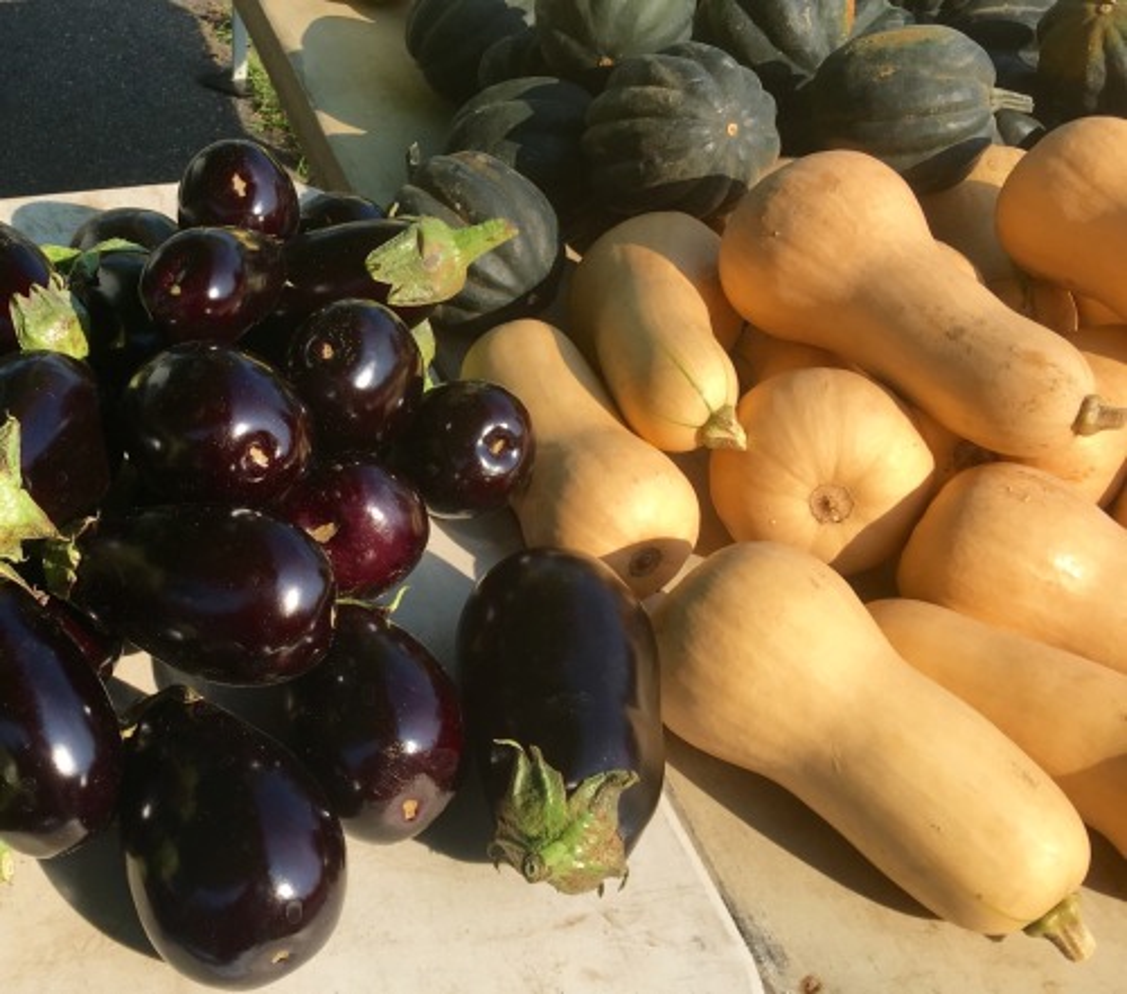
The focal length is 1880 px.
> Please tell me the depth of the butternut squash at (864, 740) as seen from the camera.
877 mm.
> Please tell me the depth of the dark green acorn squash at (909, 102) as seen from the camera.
1179 mm.
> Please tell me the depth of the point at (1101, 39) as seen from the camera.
1278 mm.
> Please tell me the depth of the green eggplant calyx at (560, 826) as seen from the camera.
766 mm.
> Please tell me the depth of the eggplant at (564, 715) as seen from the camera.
804 mm.
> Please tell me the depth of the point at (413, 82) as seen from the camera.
1439 mm.
